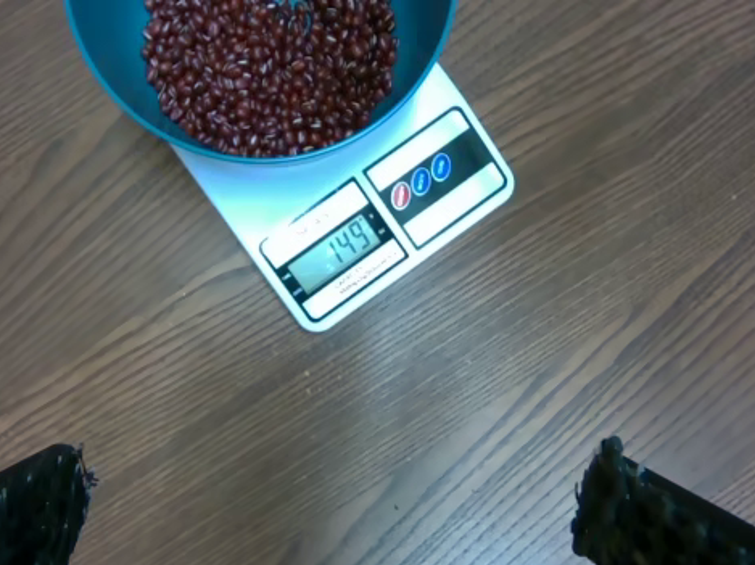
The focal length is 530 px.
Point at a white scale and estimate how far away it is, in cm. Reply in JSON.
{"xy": [342, 218], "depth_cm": 30.0}
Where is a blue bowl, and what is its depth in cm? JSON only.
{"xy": [116, 41], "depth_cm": 24.8}
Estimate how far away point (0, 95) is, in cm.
31.9
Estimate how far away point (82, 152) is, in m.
0.319
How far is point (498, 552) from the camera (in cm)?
31.5
